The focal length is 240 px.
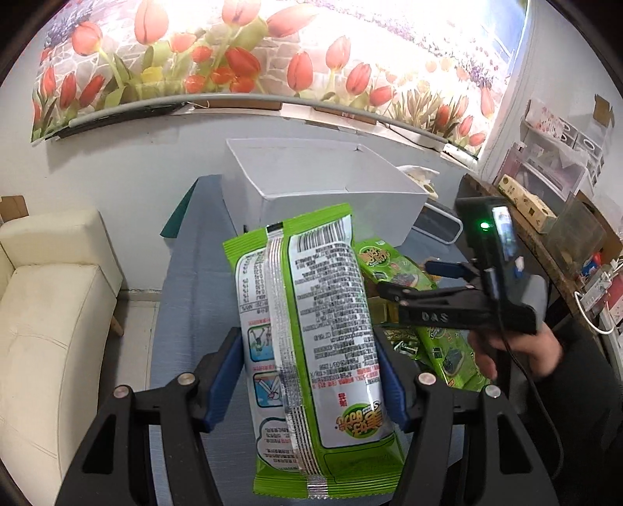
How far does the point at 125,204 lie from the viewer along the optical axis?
0.54 m

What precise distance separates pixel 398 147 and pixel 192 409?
0.73 metres

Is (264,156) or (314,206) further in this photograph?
(264,156)

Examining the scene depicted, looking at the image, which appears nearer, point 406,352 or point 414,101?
point 406,352

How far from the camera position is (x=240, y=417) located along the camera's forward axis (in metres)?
0.19

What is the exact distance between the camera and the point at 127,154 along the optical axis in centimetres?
44.1

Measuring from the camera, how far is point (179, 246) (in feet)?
1.04

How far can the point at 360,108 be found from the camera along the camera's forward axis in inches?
19.79

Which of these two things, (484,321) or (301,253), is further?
(484,321)

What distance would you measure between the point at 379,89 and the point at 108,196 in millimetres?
809

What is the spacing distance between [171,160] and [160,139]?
2.68 inches

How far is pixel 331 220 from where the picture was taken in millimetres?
122

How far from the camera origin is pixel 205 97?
14.91 inches

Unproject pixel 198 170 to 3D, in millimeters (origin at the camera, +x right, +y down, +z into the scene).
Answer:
(-284, -258, 543)

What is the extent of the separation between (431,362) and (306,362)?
8.23 inches

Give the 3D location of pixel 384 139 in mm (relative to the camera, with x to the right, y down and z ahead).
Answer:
(215, -362, 574)

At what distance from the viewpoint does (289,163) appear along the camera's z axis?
422 millimetres
